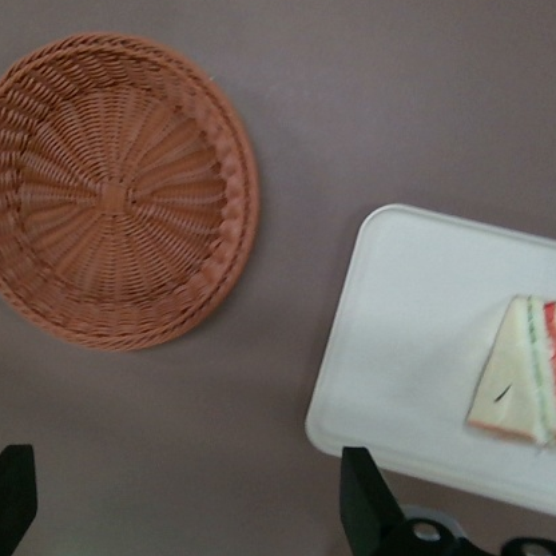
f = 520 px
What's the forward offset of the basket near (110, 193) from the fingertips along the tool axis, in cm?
38.0 centimeters along the approach axis.
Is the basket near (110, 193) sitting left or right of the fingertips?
Confirmed: left.
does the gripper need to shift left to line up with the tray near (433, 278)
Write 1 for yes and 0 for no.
0
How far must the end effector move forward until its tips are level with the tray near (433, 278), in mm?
350 millimeters or so.
